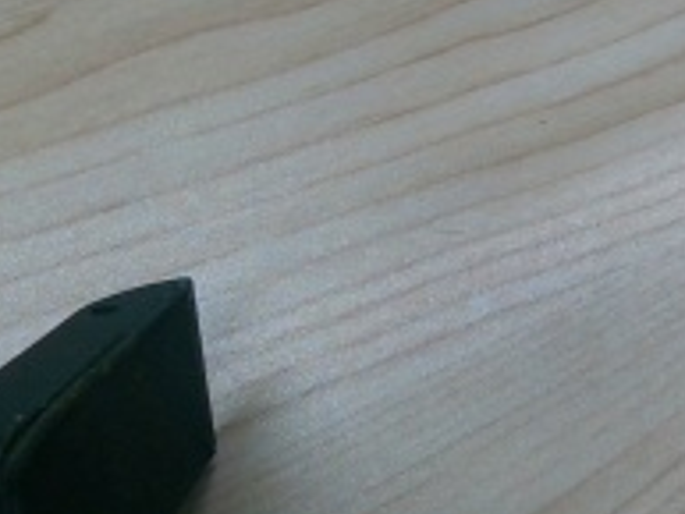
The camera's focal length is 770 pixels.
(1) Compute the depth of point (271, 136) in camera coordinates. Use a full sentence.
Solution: The range from the camera to point (271, 136) is 0.153m.
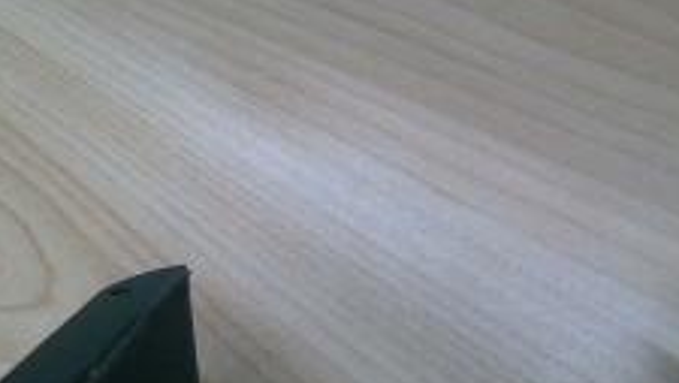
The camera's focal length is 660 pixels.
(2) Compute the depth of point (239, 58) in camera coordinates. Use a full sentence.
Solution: The range from the camera to point (239, 58) is 0.160m.
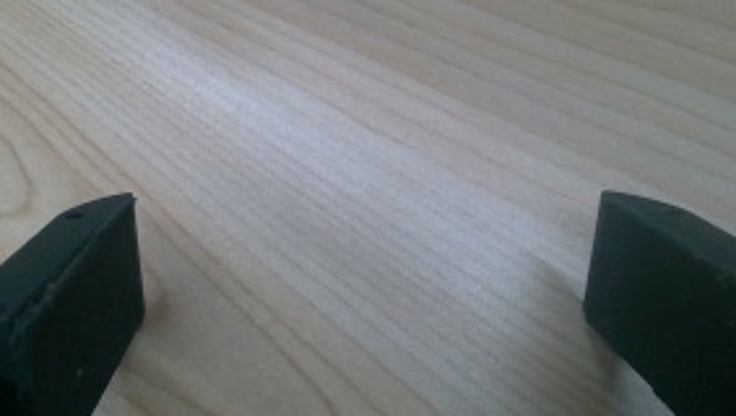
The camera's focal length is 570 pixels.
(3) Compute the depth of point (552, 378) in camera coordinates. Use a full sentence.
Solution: The range from the camera to point (552, 378) is 0.109m.
